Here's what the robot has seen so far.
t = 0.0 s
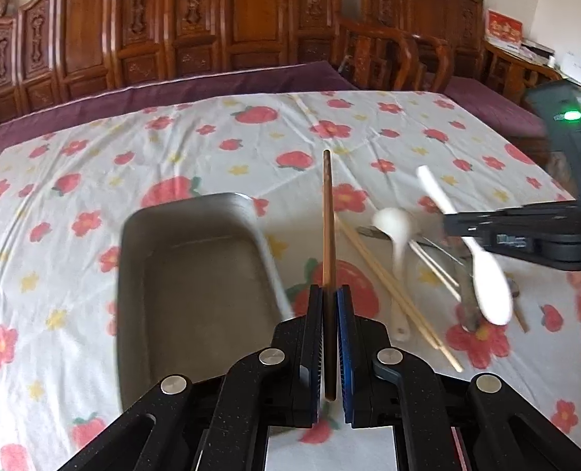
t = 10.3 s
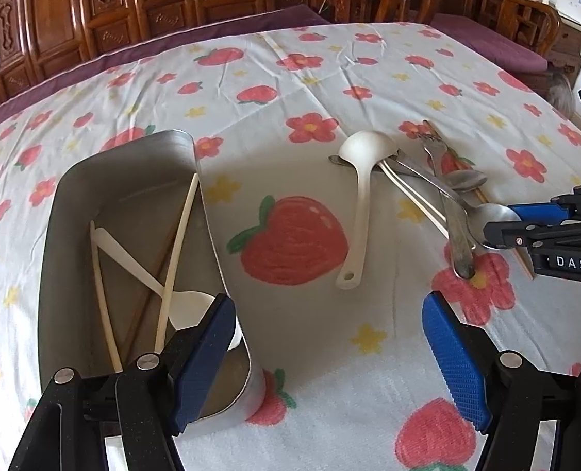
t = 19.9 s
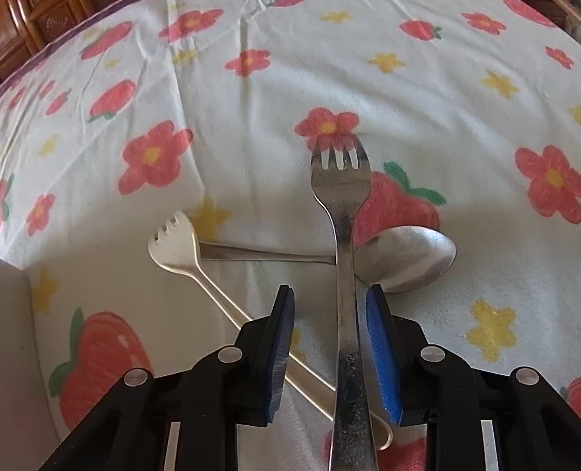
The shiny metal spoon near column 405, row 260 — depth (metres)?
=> 0.123
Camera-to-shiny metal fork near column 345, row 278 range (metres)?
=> 0.127
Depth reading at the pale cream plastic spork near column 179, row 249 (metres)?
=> 0.131
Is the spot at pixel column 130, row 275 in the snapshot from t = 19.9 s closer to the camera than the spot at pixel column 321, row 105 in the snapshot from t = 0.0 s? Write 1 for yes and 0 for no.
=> 1
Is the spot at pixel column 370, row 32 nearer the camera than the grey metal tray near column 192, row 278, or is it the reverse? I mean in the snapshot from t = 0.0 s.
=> grey metal tray near column 192, row 278
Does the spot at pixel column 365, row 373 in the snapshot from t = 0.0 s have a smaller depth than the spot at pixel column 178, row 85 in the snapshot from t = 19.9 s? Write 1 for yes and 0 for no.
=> 1
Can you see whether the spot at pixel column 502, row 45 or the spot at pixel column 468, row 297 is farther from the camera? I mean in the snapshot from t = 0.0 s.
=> spot at pixel column 502, row 45
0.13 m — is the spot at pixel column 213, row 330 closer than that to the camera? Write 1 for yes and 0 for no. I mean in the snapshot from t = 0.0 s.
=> 0
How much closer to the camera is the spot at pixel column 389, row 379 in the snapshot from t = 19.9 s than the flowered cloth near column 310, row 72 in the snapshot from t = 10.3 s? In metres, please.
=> 0.317
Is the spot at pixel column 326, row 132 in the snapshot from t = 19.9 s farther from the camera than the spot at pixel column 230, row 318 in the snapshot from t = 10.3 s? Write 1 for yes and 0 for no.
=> 1
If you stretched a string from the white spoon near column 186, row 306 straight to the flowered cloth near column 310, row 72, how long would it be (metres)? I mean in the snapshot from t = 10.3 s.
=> 0.348
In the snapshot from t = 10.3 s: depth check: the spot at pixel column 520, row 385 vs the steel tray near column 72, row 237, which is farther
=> steel tray near column 72, row 237
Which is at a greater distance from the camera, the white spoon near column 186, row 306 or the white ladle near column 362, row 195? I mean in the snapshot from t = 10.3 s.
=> white ladle
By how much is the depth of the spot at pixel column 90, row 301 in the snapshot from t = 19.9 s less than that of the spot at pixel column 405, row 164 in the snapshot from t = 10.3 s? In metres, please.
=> 0.112
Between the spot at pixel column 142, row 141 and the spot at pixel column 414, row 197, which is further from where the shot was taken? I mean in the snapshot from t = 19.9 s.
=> spot at pixel column 142, row 141
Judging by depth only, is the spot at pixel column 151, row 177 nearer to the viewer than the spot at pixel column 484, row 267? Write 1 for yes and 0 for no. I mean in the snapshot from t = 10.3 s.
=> 0
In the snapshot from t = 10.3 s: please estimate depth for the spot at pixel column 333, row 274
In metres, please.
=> 0.210
